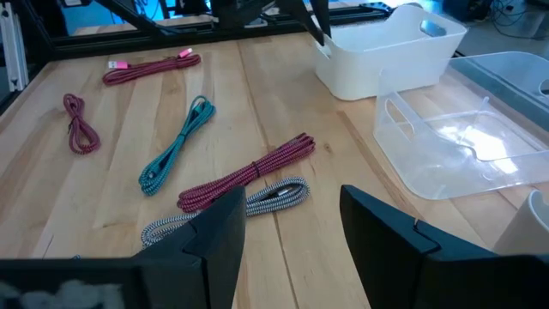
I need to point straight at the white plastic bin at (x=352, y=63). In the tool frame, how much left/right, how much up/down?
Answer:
Move 3.5 inches right and 1.5 inches up.
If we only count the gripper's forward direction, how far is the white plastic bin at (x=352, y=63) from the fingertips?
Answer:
Roughly 11.0 inches ahead of the tips.
